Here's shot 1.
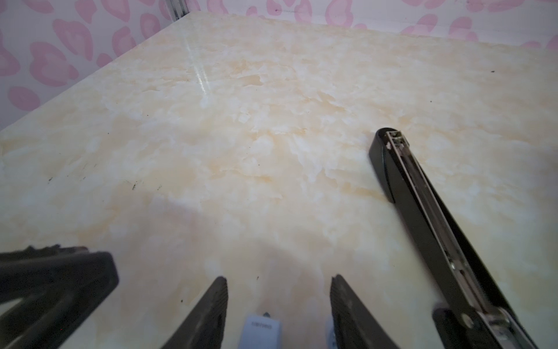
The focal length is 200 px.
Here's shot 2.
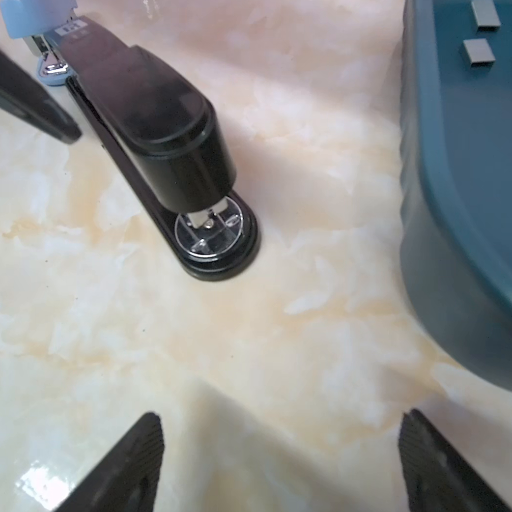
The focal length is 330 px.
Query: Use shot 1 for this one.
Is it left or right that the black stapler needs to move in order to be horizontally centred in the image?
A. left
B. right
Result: A
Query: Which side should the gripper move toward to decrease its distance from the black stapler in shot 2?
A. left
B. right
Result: A
